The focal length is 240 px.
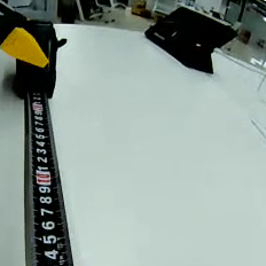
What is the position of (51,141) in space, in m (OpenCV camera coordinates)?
(-0.067, 0.006, 0.191)

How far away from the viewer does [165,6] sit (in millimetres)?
4394

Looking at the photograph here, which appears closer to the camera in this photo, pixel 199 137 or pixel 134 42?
pixel 199 137

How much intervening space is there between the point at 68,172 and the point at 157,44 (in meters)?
0.500

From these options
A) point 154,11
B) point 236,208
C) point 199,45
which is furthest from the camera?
point 154,11

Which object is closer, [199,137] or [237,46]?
[199,137]

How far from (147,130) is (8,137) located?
0.141m

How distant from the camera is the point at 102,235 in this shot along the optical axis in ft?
0.487

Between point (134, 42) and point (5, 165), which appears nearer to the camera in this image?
point (5, 165)

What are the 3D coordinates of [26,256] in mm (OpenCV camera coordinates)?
(-61, 73, 120)

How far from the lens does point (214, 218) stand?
0.627 ft

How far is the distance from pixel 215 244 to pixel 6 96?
261 millimetres

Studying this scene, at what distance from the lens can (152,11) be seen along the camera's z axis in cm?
447.9

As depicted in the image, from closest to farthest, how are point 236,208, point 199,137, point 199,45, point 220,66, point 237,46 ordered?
point 236,208 < point 199,137 < point 199,45 < point 220,66 < point 237,46

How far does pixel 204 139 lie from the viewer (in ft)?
0.934

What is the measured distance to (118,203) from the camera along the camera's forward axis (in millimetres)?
174

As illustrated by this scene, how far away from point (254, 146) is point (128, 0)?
526.6 cm

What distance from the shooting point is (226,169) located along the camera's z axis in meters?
0.252

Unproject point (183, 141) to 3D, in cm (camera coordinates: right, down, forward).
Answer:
(5.5, 0.8, 26.5)

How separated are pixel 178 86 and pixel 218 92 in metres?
0.099

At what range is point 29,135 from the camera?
19.2cm

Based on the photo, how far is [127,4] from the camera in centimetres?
476.7

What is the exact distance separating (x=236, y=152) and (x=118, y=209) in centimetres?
18.8
